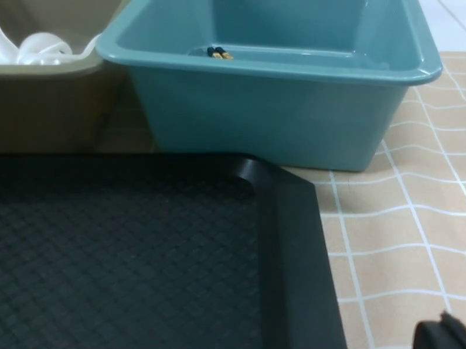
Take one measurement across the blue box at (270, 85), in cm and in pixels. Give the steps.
Real span ≈ 18.7 cm
Opposite edges: (135, 85), (410, 85)
Span in the image = 410 − 135 = 275 px
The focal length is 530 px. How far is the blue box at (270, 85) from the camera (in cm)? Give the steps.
Distance = focal length × real span ÷ span in the image = 530 × 18.7 ÷ 275 = 36.0 cm
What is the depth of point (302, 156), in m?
0.41
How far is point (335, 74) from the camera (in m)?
0.34
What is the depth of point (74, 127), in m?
0.40
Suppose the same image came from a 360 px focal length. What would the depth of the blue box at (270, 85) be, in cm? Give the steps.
Distance = focal length × real span ÷ span in the image = 360 × 18.7 ÷ 275 = 24.5 cm
